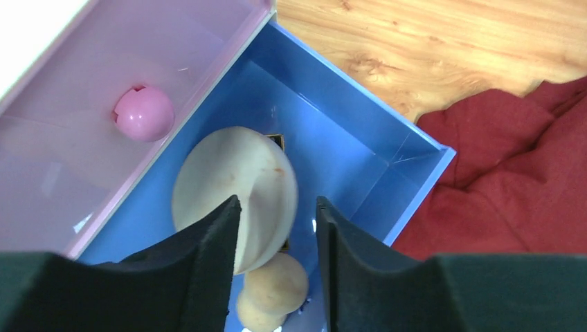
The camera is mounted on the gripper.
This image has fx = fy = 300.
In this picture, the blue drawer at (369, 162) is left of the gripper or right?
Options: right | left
right
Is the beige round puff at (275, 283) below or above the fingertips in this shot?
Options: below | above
below
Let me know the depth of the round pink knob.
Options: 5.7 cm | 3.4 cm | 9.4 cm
9.4 cm
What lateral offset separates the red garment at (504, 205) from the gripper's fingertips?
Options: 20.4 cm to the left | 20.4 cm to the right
20.4 cm to the right
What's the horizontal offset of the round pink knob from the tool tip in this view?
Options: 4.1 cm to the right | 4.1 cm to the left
4.1 cm to the left
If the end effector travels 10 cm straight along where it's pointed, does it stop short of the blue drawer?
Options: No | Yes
No
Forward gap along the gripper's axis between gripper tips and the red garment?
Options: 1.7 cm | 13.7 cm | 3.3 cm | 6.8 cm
6.8 cm
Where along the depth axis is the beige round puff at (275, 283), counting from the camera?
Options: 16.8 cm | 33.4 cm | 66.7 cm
16.8 cm
